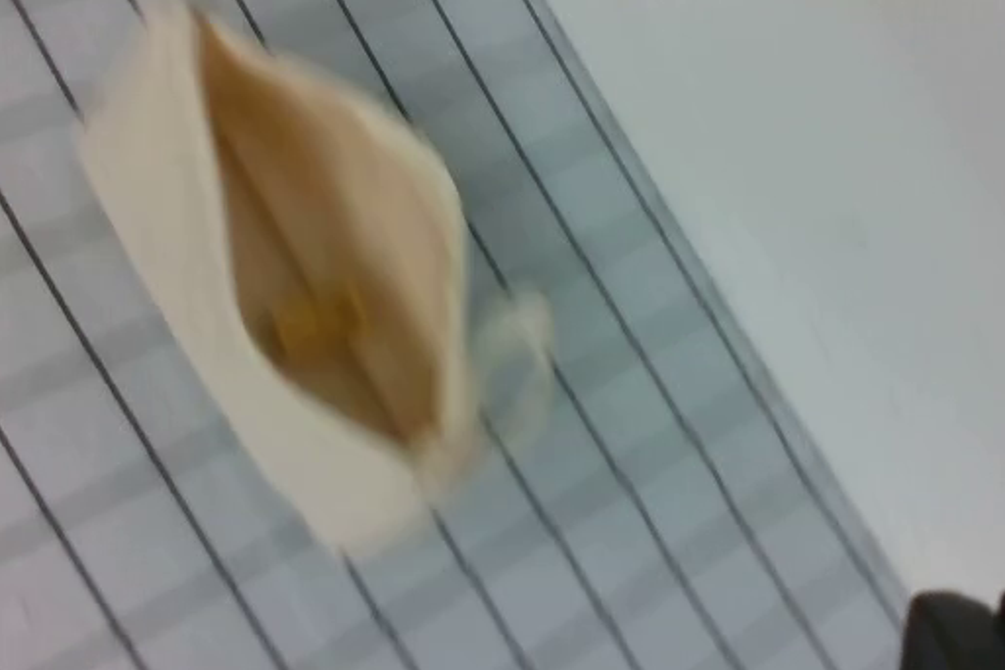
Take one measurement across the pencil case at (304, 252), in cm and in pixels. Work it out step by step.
Physical span ≈ 11.2 cm
Opposite edges: (179, 342), (439, 157)
Span in pixels = √((439 - 179)² + (342 - 157)²) = 319 px
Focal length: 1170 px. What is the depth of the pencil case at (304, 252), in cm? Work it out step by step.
Depth = focal length · physical span / span in pixels = 1170 · 11.2 / 319 = 41.1 cm
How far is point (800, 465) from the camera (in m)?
0.544
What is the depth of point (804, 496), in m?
0.541
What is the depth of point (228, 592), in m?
0.429
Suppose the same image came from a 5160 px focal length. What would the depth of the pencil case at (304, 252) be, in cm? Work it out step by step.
Depth = focal length · physical span / span in pixels = 5160 · 11.2 / 319 = 181.2 cm
